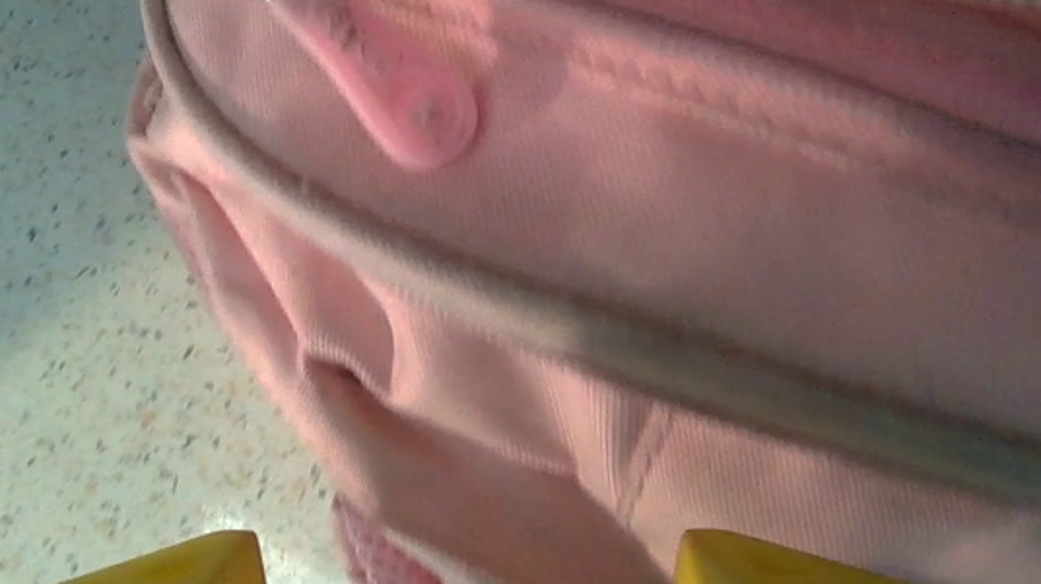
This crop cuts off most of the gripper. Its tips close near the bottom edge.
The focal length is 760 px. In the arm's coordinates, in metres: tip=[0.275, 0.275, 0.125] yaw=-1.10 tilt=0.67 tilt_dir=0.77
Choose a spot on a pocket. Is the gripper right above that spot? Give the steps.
Pocket: at (707, 204)
Where the gripper would land: (513, 534)
Error right in the picture ≈ 0.030 m
Error up in the picture ≈ 0.043 m
Picture right, in the arm's axes = (cos(yaw), sin(yaw)) = (cos(-1.10), sin(-1.10)) = (0.454, -0.891)
Picture up, in the arm's axes = (-sin(yaw), cos(yaw)) = (0.891, 0.454)
Move = error right × picture right + error up × picture up = 0.030 × (0.454, -0.891) + 0.043 × (0.891, 0.454) = (0.052, -0.007) m
New position = tip + move = (0.275, 0.275) + (0.052, -0.007) = (0.327, 0.268) m
Length of the move = √(0.052² + (-0.007)²) = 0.052 m
Lined up (within 0.02 m)? 0.052 ≥ 0.02, so no
